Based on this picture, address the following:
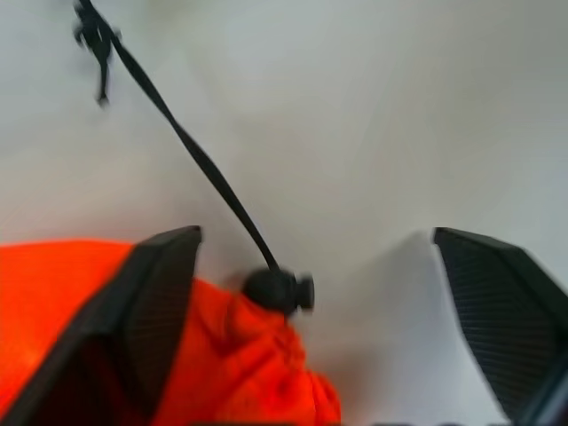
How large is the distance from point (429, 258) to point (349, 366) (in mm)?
39

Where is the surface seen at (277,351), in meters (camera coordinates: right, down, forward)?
(-0.002, 0.033, 0.084)

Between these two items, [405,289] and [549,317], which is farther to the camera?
[405,289]

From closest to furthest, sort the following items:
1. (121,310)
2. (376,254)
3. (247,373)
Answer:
(121,310), (247,373), (376,254)

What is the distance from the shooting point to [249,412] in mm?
75

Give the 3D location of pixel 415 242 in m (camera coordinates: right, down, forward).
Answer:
(0.040, 0.008, 0.105)

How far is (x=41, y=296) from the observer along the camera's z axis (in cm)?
8.6

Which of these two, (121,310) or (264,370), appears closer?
(121,310)

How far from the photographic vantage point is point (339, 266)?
104mm

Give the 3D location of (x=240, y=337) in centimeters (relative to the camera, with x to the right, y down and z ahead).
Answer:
(-1.1, 3.0, 8.6)

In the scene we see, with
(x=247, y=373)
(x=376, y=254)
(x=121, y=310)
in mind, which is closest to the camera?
(x=121, y=310)

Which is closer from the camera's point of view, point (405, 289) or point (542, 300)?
point (542, 300)

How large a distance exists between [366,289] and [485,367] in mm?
35

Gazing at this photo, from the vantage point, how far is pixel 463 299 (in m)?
0.087

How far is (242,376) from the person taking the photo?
0.080m

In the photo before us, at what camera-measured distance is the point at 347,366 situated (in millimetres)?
98

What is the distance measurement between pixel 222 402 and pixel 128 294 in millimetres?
35

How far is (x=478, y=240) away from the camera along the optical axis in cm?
8.2

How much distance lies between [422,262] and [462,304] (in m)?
0.019

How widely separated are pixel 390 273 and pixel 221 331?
0.051 m

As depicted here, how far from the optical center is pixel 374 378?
9.6cm

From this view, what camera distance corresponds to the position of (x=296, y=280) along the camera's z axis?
99 millimetres
